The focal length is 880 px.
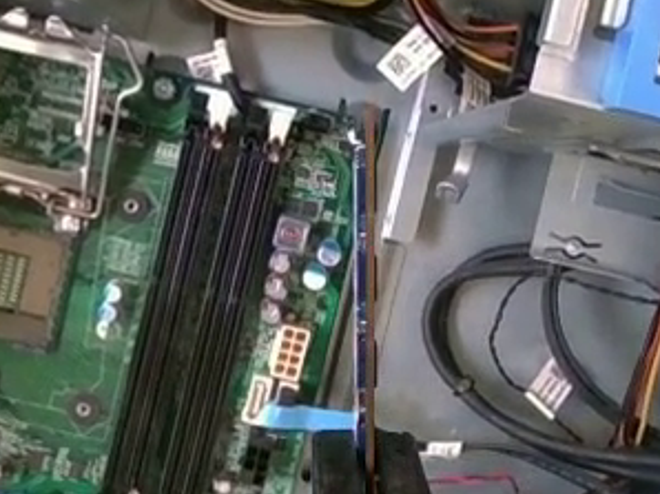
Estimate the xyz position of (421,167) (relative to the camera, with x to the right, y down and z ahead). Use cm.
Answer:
(3.3, -2.9, 31.8)

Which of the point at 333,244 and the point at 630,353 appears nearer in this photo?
the point at 333,244

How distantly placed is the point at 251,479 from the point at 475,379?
0.090m

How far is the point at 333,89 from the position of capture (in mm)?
320

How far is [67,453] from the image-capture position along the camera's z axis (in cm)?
31.8

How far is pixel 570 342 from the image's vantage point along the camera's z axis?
32.9cm

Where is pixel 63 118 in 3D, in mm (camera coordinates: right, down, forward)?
(-95, -46, 306)

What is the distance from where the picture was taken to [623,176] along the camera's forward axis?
27.5 centimetres

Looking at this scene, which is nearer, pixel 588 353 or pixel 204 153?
pixel 204 153

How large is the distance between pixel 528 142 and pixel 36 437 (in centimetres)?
20.0

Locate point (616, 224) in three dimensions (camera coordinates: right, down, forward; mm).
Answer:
(90, -7, 276)

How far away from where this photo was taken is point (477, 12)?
290mm

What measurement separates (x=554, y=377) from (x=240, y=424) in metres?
0.117

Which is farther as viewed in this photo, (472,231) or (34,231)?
(472,231)

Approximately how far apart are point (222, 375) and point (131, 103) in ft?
0.333

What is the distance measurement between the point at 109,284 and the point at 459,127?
0.134 metres

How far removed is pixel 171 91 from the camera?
30.6cm

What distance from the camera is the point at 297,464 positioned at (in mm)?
323

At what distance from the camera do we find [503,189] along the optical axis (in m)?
0.328

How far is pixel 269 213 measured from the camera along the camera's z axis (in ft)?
1.005

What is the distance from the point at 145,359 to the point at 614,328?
17.2 cm
